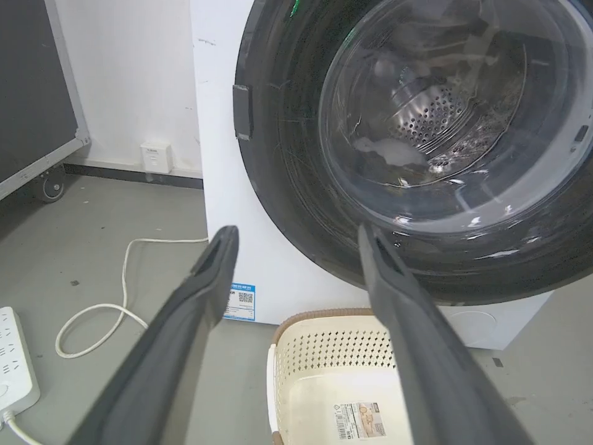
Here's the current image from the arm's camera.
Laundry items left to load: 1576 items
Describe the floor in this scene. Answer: The floor is a smooth, plain grey surface with a few small dark marks.
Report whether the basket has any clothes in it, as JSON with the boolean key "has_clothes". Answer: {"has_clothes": false}
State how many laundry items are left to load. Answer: There are 1576 laundry items left to load.
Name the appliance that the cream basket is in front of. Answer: a washing machine
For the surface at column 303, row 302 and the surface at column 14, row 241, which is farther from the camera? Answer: The surface at column 14, row 241, it's more distant.
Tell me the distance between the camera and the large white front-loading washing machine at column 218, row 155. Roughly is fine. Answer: That's 420 mm.
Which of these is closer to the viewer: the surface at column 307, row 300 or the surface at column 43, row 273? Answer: That would be the surface at column 307, row 300.
